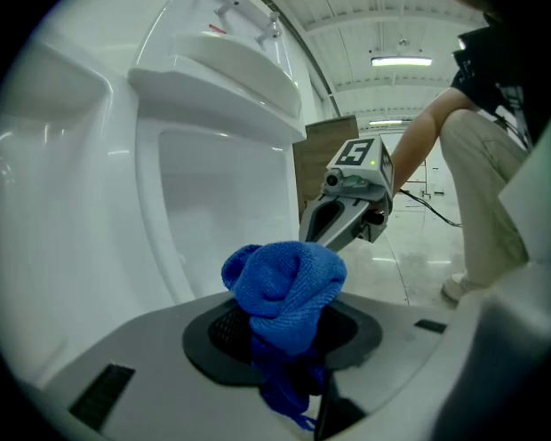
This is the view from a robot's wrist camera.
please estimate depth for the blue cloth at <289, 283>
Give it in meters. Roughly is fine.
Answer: 0.08 m
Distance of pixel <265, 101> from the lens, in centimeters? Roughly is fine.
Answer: 14 cm
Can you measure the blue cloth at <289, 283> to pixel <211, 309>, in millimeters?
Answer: 49 mm
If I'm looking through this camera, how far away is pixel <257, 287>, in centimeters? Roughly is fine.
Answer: 8 cm
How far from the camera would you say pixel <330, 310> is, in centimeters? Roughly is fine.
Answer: 7 cm
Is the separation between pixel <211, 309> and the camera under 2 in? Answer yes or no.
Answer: No
